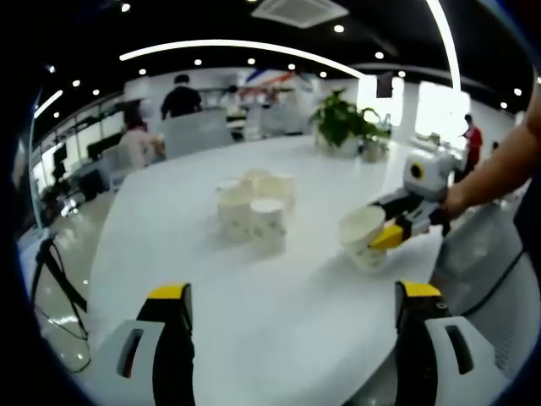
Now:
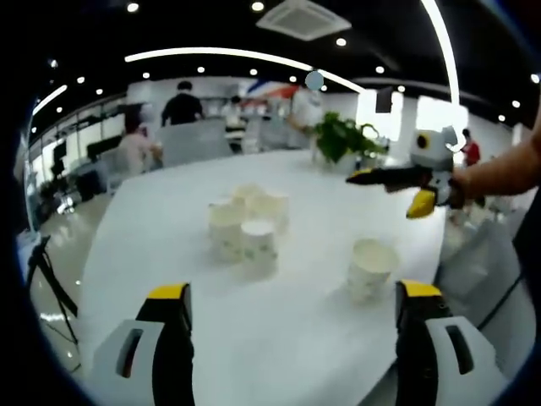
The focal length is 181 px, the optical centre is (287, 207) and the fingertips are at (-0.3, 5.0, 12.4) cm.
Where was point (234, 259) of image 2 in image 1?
[243, 238]
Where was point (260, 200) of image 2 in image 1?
[267, 181]
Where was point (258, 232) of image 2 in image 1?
[267, 209]
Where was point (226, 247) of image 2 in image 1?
[235, 227]
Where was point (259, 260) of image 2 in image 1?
[268, 238]
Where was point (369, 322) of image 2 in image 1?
[374, 299]
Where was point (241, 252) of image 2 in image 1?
[250, 231]
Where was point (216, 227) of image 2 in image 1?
[226, 207]
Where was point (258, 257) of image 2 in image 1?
[267, 235]
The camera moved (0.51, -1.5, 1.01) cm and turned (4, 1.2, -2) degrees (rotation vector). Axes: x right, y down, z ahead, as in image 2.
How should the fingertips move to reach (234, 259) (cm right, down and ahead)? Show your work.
In image 1: (243, 238)
Lens distortion: small
Without the rotation = (243, 238) rotated by (-4, -1.2, 2) degrees = (237, 250)
Disparity in y = 250 - 259 = -9 px, too small to triangulate
Estimated depth: about 30.1 cm
Right of the camera: about -9.4 cm
Down from the camera: about 9.1 cm
From the fingertips = (right, down, depth) - fingertips = (-9.4, 9.1, 30.1) - (-0.3, 5.0, 12.4) = (-9.1, 4.1, 17.7) cm
Would closing now pinch that exact spot? no
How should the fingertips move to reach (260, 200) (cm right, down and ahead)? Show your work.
In image 1: (267, 181)
Lens distortion: small
Without the rotation = (267, 181) rotated by (-4, -1.2, 2) degrees = (264, 193)
Disparity in y = 193 - 200 = -7 px, too small to triangulate
Estimated depth: about 34.4 cm
Right of the camera: about -5.2 cm
Down from the camera: about -1.5 cm
From the fingertips = (right, down, depth) - fingertips = (-5.2, -1.5, 34.4) - (-0.3, 5.0, 12.4) = (-4.9, -6.5, 22.0) cm
Would closing now pinch that exact spot? no
